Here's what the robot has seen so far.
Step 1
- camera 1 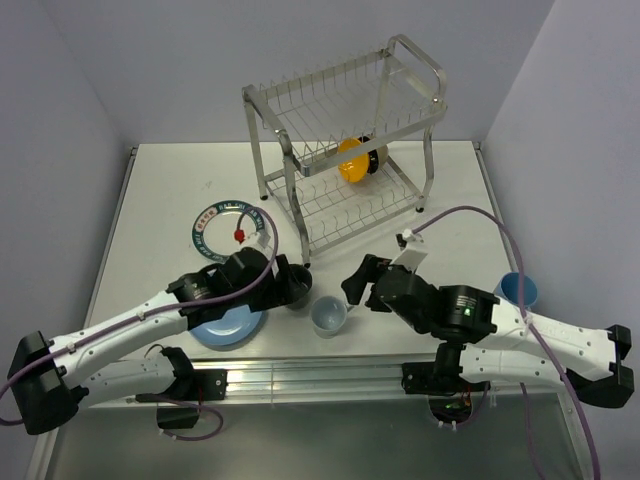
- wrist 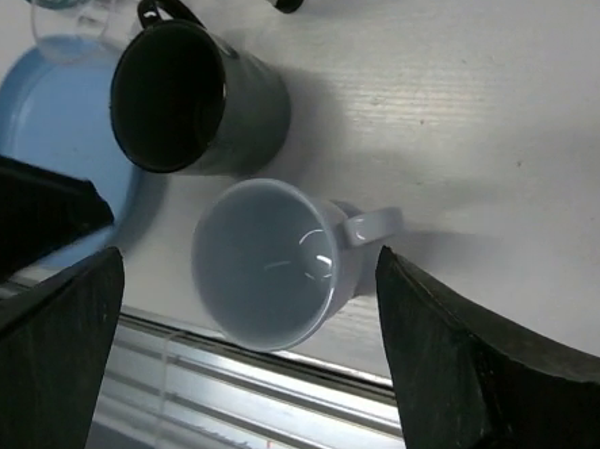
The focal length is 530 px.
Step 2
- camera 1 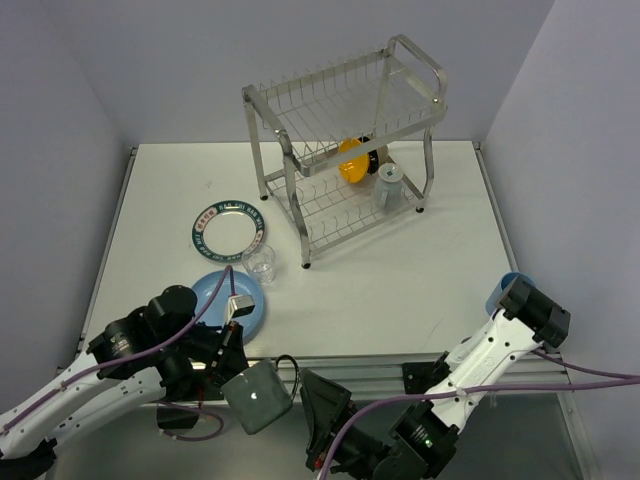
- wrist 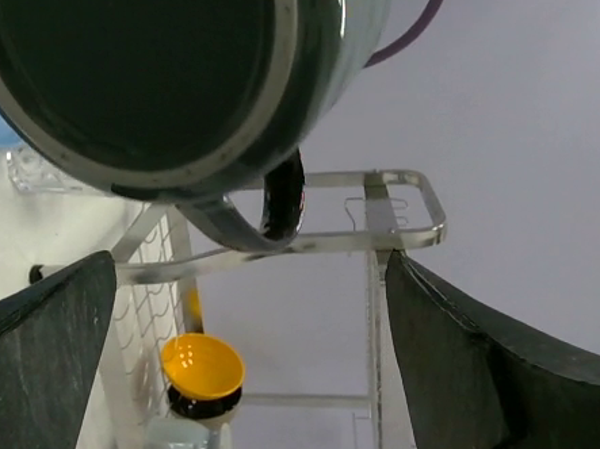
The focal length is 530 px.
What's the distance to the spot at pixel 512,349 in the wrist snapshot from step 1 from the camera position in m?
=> Measured from the camera, the spot at pixel 512,349 in the wrist snapshot from step 1 is 0.084 m away.
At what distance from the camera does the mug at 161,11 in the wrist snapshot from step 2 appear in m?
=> In camera coordinates, the mug at 161,11 in the wrist snapshot from step 2 has a depth of 0.093 m.
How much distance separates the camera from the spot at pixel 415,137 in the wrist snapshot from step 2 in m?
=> The depth of the spot at pixel 415,137 in the wrist snapshot from step 2 is 0.951 m.
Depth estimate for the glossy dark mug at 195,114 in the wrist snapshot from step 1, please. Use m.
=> The distance from the camera to the glossy dark mug at 195,114 in the wrist snapshot from step 1 comes out to 0.384 m.
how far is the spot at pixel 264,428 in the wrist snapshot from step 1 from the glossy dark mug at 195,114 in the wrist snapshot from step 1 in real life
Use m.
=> distance from the glossy dark mug at 195,114 in the wrist snapshot from step 1 to the spot at pixel 264,428 in the wrist snapshot from step 1 is roughly 0.229 m
